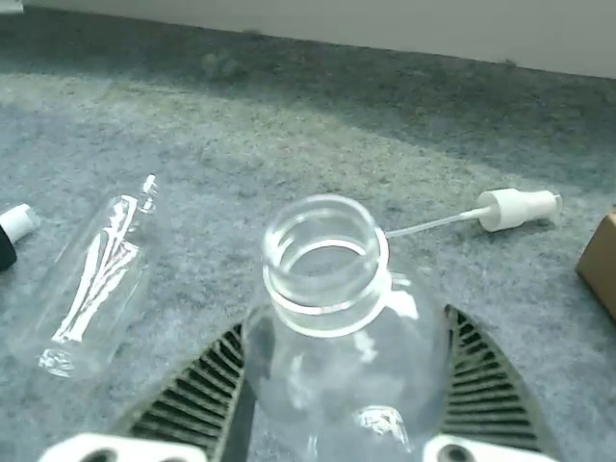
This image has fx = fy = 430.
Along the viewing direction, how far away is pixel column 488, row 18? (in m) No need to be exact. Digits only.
0.37
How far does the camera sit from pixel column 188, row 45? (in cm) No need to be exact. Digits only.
43
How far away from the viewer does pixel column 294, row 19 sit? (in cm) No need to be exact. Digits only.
43
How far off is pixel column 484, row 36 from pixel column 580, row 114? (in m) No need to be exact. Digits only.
0.11
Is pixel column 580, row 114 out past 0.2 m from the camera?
Yes.
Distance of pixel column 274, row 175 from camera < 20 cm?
No.
